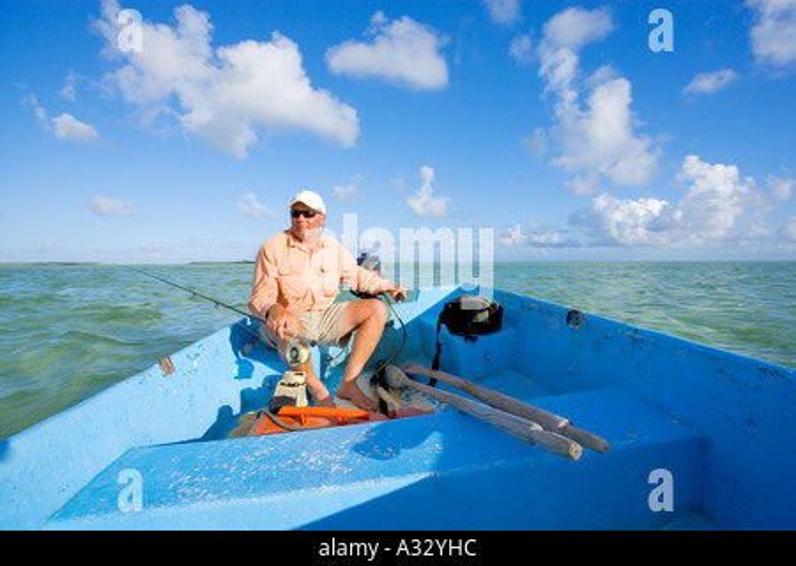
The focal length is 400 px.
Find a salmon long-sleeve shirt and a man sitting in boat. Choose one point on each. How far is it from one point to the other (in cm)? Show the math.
Salmon long-sleeve shirt: at (306, 275), depth: about 218.1 cm
Man sitting in boat: at (312, 298), depth: about 220.4 cm
Difference in the image plane: about 13.0 cm
Depth difference = 220.4 - 218.1 = 2.3 cm
Straight-line distance = sqrt(difference in the image plane^2 + depth difference^2) = sqrt(13.0^2 + 2.3^2) = 13.2 cm
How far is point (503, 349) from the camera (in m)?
2.471
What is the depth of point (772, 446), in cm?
115.6
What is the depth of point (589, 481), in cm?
115.6
